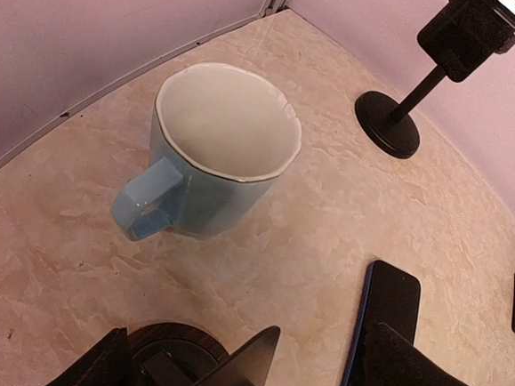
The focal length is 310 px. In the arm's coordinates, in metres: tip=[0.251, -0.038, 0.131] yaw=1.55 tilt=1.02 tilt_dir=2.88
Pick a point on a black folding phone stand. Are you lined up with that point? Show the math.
Black folding phone stand: at (474, 27)
Going straight down, the gripper lands at: (183, 348)
Error right in the image ≈ 0.227 m
Error up in the image ≈ 0.255 m
Image right, in the arm's axes = (cos(yaw), sin(yaw)) = (cos(1.55), sin(1.55)) = (0.021, 1.000)
Image up, in the arm's axes = (-sin(yaw), cos(yaw)) = (-1.000, 0.021)
Move = error right * image right + error up * image up = 0.227 * (0.021, 1.000) + 0.255 * (-1.000, 0.021) = (-0.250, 0.232) m
New position = tip + move = (0.251, -0.038) + (-0.250, 0.232) = (0.001, 0.194) m
Length of the move = sqrt((-0.250)^2 + 0.232^2) = 0.341 m
Lined up (within 0.02 m)? 0.341 >= 0.02, so no
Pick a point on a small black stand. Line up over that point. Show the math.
Small black stand: at (385, 120)
Going straight down, the gripper lands at: (183, 348)
Error right in the image ≈ 0.247 m
Error up in the image ≈ 0.272 m
Image right, in the arm's axes = (cos(yaw), sin(yaw)) = (cos(1.55), sin(1.55)) = (0.021, 1.000)
Image up, in the arm's axes = (-sin(yaw), cos(yaw)) = (-1.000, 0.021)
Move = error right * image right + error up * image up = 0.247 * (0.021, 1.000) + 0.272 * (-1.000, 0.021) = (-0.267, 0.253) m
New position = tip + move = (0.251, -0.038) + (-0.267, 0.253) = (-0.016, 0.215) m
Length of the move = sqrt((-0.267)^2 + 0.253^2) = 0.368 m
Lined up before the move (within 0.02 m)? 0.368 >= 0.02, so no
